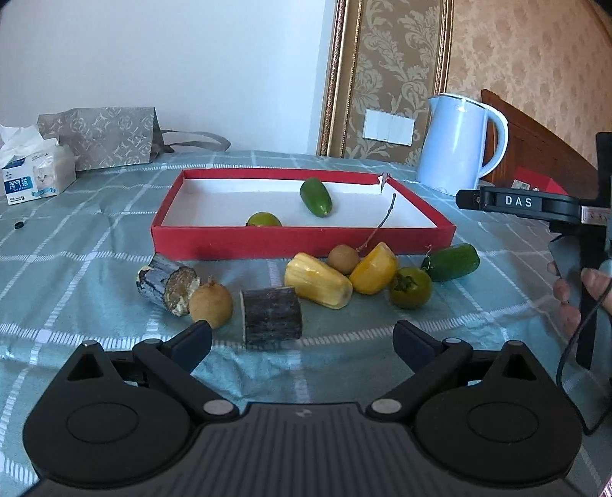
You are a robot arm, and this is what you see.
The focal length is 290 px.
Pick the nearer of the brown longan at (x=210, y=302) and the blue kettle at (x=457, y=151).
Answer:
the brown longan
distance camera the twig at (x=375, y=231)
Round it.
Answer:
approx. 26 centimetres
How much distance separates the camera from the red tray at (x=267, y=244)? Round it.
Answer:
approx. 25 centimetres
What's the camera's distance to the green round fruit at (x=263, y=220)? Round it.
Answer:
approx. 25 centimetres
distance from camera to the grey paper bag at (x=103, y=136)? Round it.
Answer:
approx. 43 centimetres
what is distance of the green persimmon at (x=410, y=292) to the camera
Round it.
Answer:
approx. 20 centimetres
How far back from point (x=254, y=258) is point (x=320, y=31) along the optical axis? Round it.
Answer:
approx. 41 centimetres
